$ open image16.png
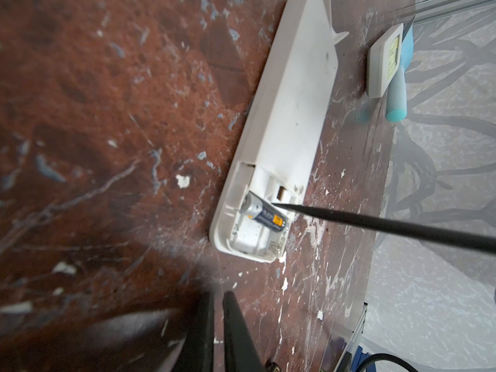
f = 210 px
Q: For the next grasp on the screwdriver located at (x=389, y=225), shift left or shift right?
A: right
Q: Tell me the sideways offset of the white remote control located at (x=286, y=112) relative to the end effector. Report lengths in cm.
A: right 3.3 cm
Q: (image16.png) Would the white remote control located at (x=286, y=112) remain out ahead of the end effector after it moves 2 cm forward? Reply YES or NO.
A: YES
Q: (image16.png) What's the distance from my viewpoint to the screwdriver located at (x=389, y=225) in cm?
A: approx. 6.7 cm
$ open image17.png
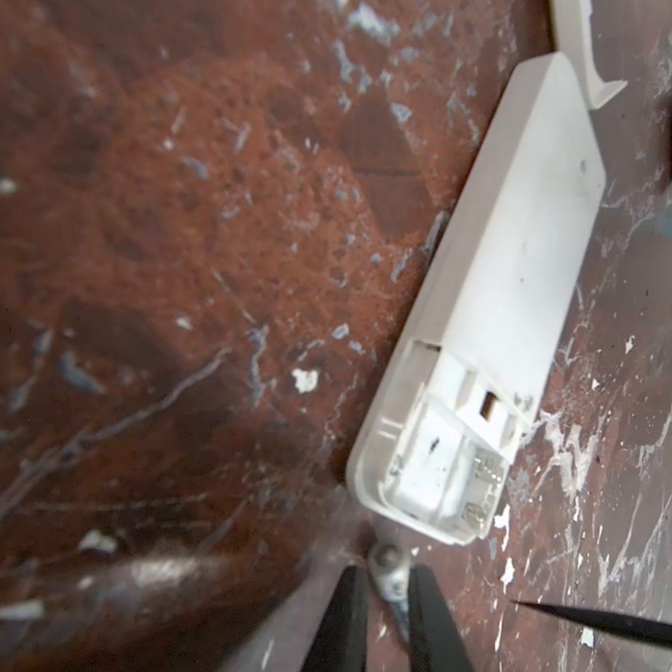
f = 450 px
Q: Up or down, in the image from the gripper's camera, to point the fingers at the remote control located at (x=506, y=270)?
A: up
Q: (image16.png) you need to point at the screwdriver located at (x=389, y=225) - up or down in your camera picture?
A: up
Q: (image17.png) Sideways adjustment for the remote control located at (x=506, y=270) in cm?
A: right 3.1 cm
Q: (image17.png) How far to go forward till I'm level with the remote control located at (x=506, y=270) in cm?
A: approx. 4.6 cm
